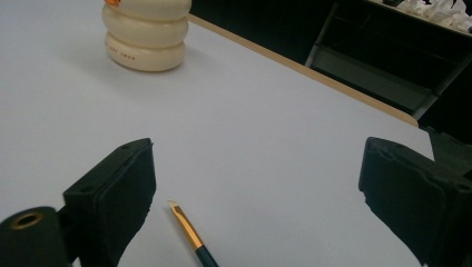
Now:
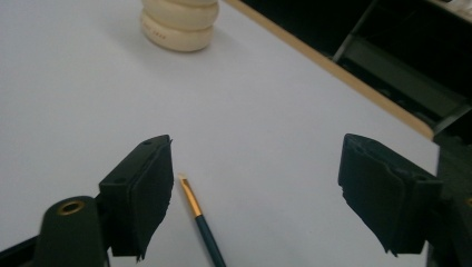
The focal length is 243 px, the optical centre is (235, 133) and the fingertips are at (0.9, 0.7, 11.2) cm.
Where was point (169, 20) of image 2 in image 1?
[137, 39]
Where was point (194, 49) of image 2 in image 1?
[167, 68]
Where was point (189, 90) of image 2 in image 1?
[168, 109]
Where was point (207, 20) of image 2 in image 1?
[177, 36]
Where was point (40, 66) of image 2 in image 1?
out of view
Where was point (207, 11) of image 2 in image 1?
[176, 27]
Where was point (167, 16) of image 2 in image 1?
[134, 35]
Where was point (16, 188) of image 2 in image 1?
out of view
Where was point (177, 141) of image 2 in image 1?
[160, 161]
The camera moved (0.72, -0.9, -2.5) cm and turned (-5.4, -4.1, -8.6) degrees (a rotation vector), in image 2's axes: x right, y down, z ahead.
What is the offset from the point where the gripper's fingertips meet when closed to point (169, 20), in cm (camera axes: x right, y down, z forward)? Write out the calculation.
In image 1: (137, 39)
Lens distortion: small
With the camera's turn undone = (137, 39) rotated by (5.4, 4.1, 8.6) degrees = (170, 2)
Parallax in y = 2 - 20 = -18 px
Pixels from centre = 2 - 133 = -131 px
Depth = (focal length * move down - pixels from centre * move ahead) / parallax = (243 * (-0.9) - (-131) * (-2.5)) / (-18) = (-218.7 - 327.5) / (-18) = -546.2 / (-18) = 30.3 cm
Right of the camera = (x - centre x) * depth / focal length = (169 - 235) * 30.3 / 243 = -8.2 cm
Down from the camera = (y - centre y) * depth / focal length = (20 - 133) * 30.3 / 243 = -14.1 cm
From the fingertips = (right, down, depth) - fingertips = (-8.2, -14.1, 30.3) - (0.9, 0.7, 11.2) = (-9.1, -14.8, 19.1) cm
Between the fingers? no
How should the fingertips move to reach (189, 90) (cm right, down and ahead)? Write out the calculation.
In image 1: (168, 109)
Lens distortion: small
With the camera's turn undone = (168, 109) rotated by (5.4, 4.1, 8.6) degrees = (191, 78)
Parallax in y = 78 - 90 = -12 px
Pixels from centre = 78 - 133 = -55 px
Depth = (focal length * move down - pixels from centre * move ahead) / parallax = (243 * (-0.9) - (-55) * (-2.5)) / (-12) = (-218.7 - 137.5) / (-12) = -356.2 / (-12) = 29.7 cm
Right of the camera = (x - centre x) * depth / focal length = (189 - 235) * 29.7 / 243 = -5.6 cm
Down from the camera = (y - centre y) * depth / focal length = (90 - 133) * 29.7 / 243 = -5.3 cm
From the fingertips = (right, down, depth) - fingertips = (-5.6, -5.3, 29.7) - (0.9, 0.7, 11.2) = (-6.5, -6.0, 18.5) cm
Between the fingers? no
